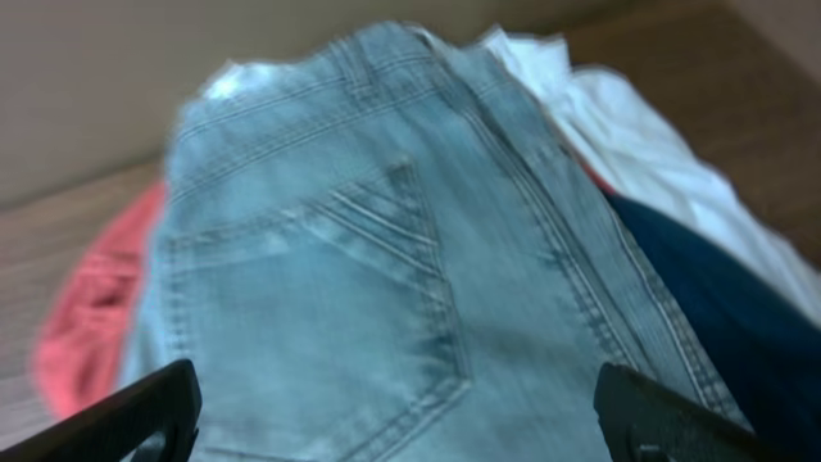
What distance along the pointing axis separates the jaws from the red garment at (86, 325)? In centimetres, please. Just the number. 9.4
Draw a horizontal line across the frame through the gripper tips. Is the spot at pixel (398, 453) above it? no
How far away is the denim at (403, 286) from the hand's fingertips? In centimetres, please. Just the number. 9.0
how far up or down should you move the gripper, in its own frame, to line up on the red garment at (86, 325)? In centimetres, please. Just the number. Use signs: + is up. -5.7
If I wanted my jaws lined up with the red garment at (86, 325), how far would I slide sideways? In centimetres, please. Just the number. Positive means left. 16.0
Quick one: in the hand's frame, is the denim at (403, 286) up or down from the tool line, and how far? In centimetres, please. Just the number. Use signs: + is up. -2.8
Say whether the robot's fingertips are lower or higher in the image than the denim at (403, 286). lower
